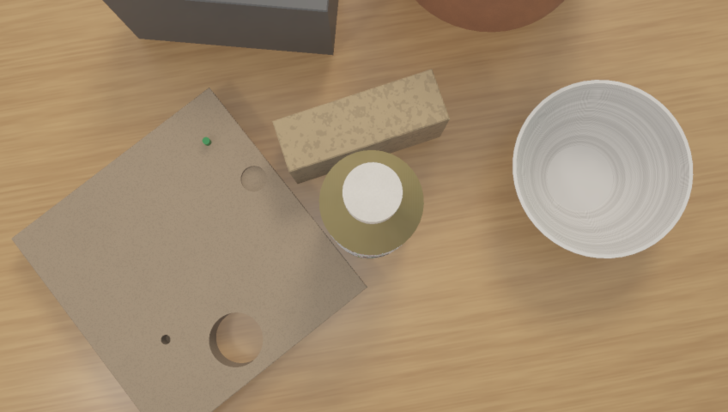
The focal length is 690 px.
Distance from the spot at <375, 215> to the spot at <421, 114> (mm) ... 122
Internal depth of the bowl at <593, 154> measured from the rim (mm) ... 47
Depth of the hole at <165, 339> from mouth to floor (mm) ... 12
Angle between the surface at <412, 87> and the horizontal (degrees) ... 0
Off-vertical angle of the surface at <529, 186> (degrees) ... 36
